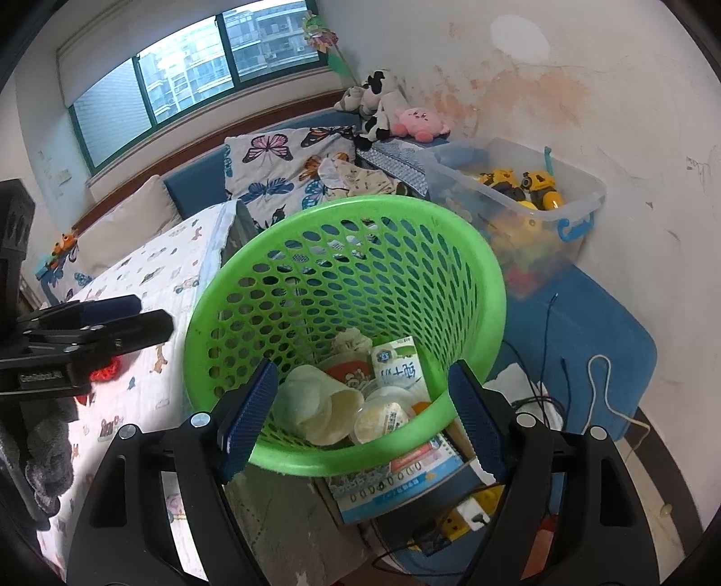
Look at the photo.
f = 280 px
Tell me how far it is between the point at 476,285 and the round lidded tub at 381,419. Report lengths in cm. around 16.6 cm
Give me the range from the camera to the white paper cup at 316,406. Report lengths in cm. around 24.4 cm
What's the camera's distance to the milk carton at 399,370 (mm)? around 358 mm
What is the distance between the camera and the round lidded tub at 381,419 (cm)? around 26.4 cm
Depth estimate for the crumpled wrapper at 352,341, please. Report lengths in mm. around 379 mm
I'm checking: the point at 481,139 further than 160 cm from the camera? nope
